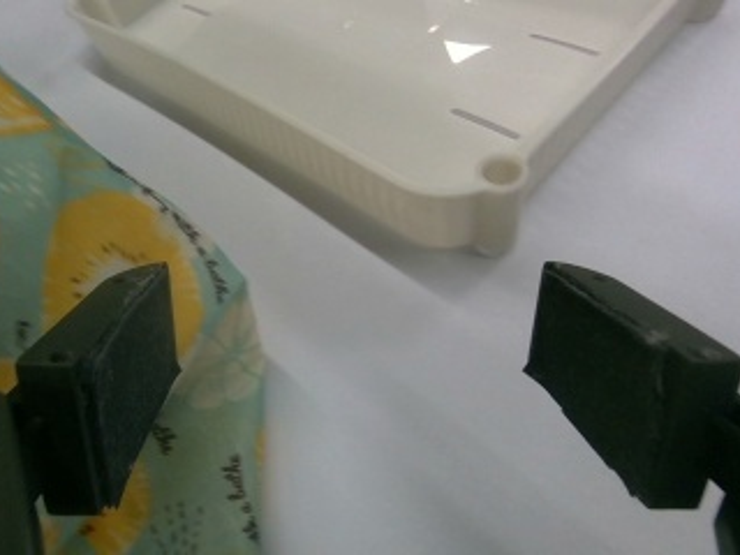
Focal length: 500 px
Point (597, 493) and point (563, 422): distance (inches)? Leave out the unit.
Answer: 0.8
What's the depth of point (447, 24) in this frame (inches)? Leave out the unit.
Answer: 11.0
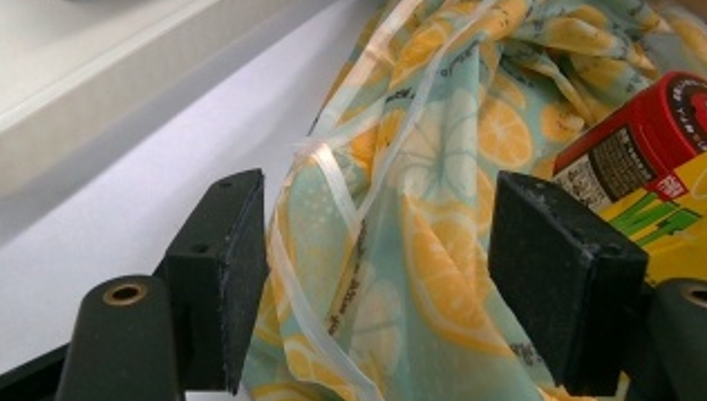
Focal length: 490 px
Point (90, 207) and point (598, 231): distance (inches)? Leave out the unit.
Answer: 6.0
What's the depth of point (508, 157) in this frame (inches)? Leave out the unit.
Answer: 10.2
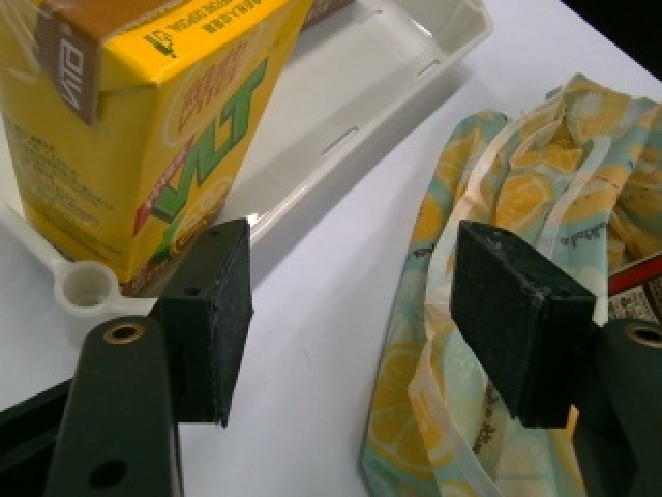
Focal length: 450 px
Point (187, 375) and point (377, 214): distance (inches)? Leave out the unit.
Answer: 6.7
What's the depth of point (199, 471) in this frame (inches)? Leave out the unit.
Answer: 5.8
